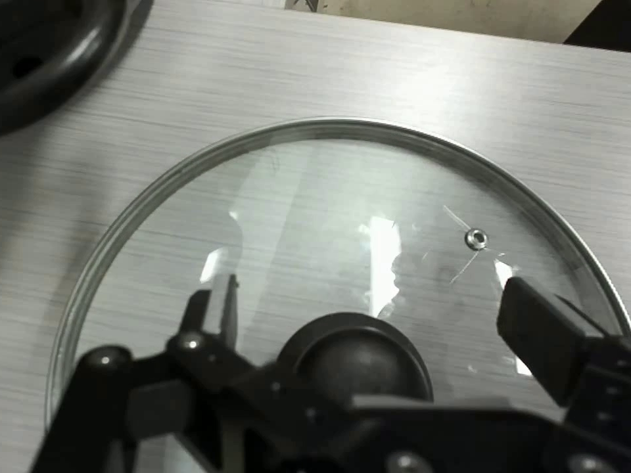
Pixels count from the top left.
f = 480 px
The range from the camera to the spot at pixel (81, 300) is 21.6 cm.
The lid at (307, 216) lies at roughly 23.7 cm from the camera.
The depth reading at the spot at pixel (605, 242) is 24.2 cm.
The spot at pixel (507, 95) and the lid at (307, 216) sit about 12.2 cm from each other.
